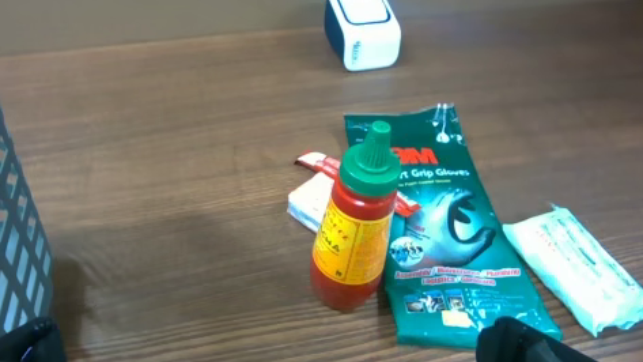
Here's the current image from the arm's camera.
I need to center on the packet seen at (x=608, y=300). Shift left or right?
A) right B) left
A

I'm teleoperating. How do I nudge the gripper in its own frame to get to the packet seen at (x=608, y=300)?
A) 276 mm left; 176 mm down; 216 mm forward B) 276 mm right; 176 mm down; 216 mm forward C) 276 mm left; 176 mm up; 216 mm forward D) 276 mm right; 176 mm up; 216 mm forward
B

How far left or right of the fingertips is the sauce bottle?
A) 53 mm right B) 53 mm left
A

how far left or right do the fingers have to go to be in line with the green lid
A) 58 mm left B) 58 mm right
B

